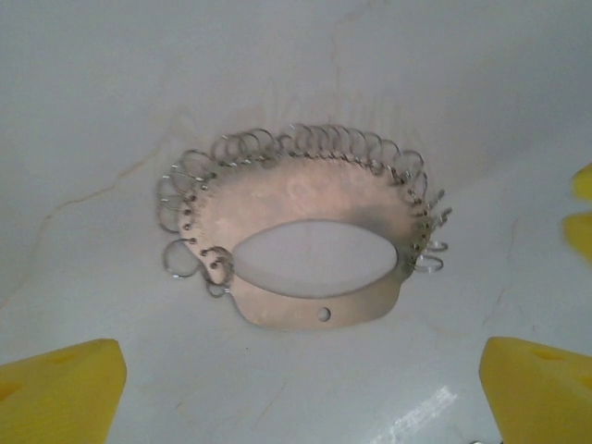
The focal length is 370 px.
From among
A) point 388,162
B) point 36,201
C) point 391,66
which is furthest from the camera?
point 391,66

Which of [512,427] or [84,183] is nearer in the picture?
[512,427]

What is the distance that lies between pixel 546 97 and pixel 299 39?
0.762ft

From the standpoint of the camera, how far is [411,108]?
284mm

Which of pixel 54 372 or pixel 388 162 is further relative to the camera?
pixel 388 162

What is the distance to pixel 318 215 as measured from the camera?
0.800ft

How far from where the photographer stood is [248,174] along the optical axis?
23.8cm

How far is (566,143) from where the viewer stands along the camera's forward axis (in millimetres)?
319

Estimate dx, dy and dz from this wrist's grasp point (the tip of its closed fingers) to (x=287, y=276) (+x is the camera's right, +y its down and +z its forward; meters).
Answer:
(-0.008, 0.000, 0.138)

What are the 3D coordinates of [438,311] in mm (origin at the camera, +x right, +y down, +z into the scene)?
(99, 63, 252)

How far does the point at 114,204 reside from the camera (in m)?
0.215

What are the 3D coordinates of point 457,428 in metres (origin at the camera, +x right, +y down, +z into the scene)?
(0.106, 0.137, 0.237)

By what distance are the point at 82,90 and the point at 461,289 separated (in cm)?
28.6

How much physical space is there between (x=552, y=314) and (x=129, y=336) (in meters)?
0.299

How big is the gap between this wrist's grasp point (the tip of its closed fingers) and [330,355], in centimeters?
14.4

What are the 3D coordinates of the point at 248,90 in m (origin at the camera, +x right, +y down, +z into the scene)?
(-0.034, -0.091, 0.253)

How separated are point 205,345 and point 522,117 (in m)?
0.314

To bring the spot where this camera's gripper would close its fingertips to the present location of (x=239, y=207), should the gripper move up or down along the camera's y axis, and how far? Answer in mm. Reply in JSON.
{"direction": "up", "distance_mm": 44}

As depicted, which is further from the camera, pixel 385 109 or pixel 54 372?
pixel 385 109

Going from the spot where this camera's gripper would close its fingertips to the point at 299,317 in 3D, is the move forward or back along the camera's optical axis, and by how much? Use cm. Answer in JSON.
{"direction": "forward", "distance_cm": 13.2}

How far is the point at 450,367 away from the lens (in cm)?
24.5

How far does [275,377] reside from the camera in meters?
0.216

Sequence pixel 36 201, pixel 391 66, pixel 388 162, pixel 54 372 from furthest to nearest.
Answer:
pixel 391 66
pixel 388 162
pixel 36 201
pixel 54 372

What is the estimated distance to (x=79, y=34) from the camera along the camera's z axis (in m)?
0.232

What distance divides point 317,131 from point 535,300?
208mm

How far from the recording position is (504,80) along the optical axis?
31.8 cm

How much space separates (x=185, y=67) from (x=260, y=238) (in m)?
0.127
